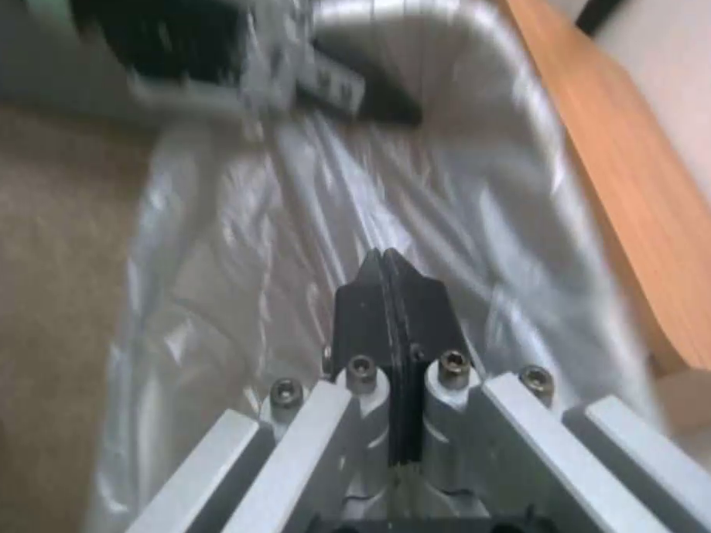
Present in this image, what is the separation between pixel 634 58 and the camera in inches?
24.12

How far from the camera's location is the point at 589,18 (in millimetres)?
643

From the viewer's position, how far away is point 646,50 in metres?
0.60

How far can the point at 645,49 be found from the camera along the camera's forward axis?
23.59 inches

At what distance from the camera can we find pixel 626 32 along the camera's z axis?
2.060 feet
